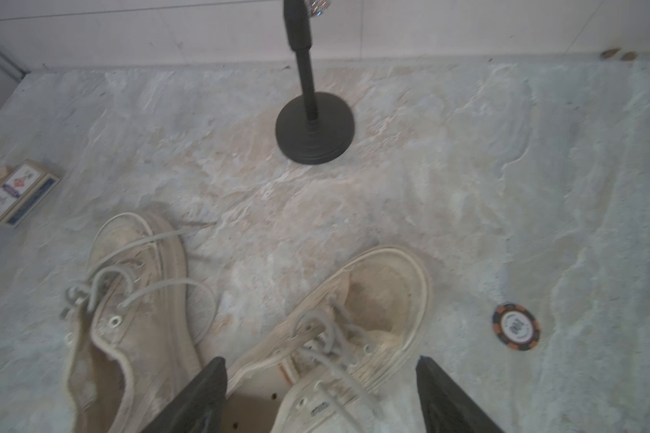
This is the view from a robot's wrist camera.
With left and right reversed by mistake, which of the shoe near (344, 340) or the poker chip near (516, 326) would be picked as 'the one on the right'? The shoe
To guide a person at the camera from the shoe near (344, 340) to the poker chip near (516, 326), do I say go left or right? Right
